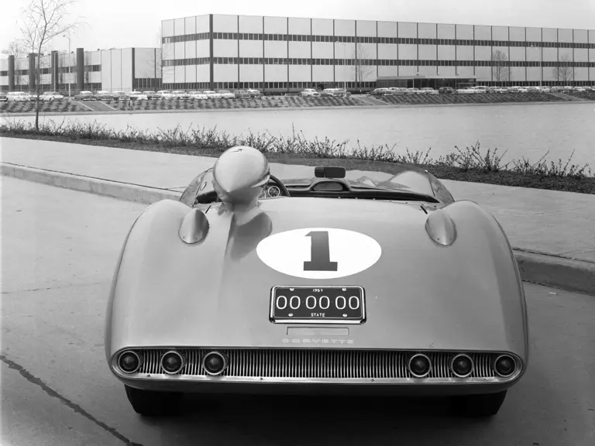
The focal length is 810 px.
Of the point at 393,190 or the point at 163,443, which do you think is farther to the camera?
the point at 393,190

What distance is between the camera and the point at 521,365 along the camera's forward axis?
9.59 ft

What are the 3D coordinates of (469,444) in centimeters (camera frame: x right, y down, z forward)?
(68, 88, 322)

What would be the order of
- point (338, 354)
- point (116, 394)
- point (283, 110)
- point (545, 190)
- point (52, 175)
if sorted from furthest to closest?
1. point (283, 110)
2. point (52, 175)
3. point (545, 190)
4. point (116, 394)
5. point (338, 354)

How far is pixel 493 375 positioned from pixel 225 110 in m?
65.3

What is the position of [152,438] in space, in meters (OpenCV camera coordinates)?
(-0.58, 0.86, 3.25)

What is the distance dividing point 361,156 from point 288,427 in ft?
41.8

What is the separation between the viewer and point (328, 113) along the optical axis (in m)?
58.1

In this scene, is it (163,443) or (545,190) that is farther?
(545,190)

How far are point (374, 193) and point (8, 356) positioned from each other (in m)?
2.15

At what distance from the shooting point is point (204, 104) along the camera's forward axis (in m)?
75.4

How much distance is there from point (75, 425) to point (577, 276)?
13.4 ft

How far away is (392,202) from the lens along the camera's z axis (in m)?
3.80

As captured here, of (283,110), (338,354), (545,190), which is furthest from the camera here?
(283,110)

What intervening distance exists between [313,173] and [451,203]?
0.80m

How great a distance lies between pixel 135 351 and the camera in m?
2.92

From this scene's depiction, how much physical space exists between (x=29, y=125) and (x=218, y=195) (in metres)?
29.0

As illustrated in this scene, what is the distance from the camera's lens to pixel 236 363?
2863 millimetres

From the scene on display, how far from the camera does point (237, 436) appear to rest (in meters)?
3.28

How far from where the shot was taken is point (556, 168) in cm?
1416

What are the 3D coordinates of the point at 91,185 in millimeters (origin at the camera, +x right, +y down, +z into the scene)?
(-3121, -570, 12320)

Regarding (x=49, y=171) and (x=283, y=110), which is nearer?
(x=49, y=171)

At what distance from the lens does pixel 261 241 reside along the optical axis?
3.27 meters
